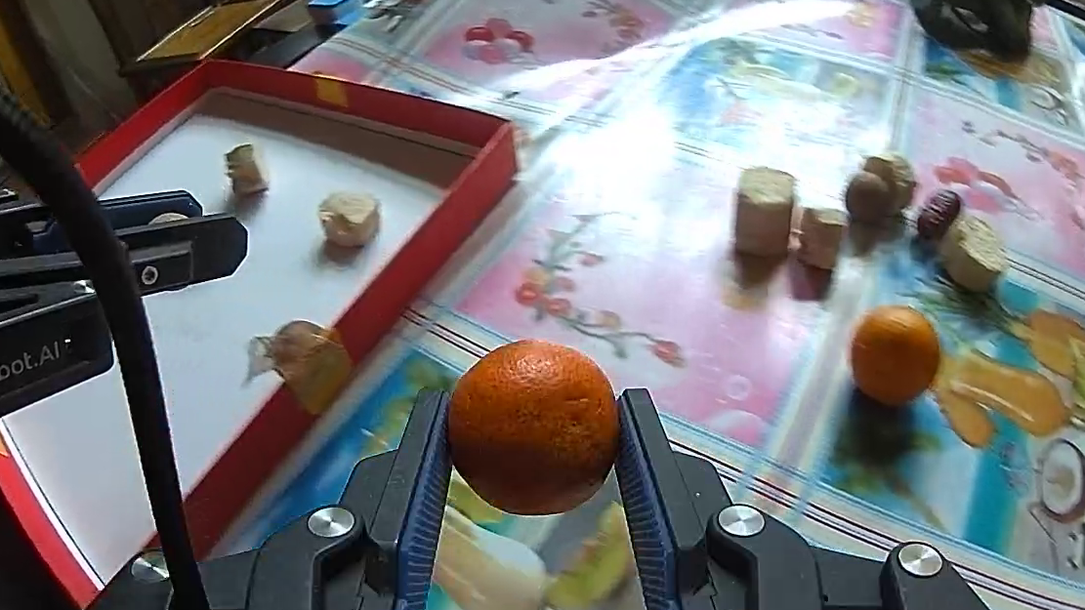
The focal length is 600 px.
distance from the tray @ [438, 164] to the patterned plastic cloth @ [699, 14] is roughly 9 inches
